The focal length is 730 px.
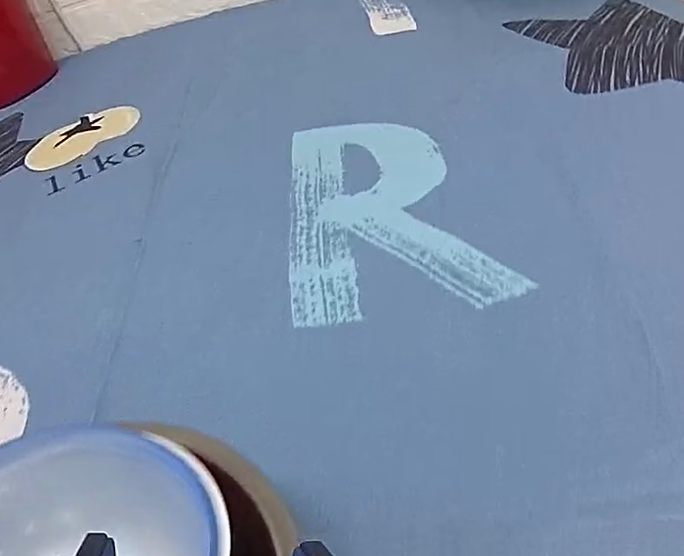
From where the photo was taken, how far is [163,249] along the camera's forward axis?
0.422 metres

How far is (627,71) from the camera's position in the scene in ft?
1.634

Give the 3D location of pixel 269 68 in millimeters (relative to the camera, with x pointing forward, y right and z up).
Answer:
(621, -58, 183)

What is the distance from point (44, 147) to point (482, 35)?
390mm

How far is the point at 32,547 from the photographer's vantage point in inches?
8.58

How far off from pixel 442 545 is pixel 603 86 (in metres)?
0.364

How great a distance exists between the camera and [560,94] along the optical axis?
1.582 feet

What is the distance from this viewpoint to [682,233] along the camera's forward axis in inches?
13.66

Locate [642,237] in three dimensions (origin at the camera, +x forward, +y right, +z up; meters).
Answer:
(0.350, 0.152, 0.024)

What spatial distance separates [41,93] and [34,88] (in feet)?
0.078

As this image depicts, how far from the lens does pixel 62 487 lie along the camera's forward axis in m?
0.227

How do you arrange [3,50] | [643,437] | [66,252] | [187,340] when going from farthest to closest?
[3,50] → [66,252] → [187,340] → [643,437]

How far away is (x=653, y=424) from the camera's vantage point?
263mm

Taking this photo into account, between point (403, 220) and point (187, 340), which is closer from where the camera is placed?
point (187, 340)

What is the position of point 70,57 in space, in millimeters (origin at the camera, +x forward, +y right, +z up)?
(832, -321, 279)

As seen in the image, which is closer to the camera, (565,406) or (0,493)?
(0,493)

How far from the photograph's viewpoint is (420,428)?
0.284 meters

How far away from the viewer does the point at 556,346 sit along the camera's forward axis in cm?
30.4

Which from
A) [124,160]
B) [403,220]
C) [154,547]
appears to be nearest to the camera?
[154,547]

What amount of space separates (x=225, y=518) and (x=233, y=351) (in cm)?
14.7

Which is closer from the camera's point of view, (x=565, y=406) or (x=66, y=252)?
(x=565, y=406)

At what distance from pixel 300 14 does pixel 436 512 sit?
607 millimetres

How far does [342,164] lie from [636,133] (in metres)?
0.187
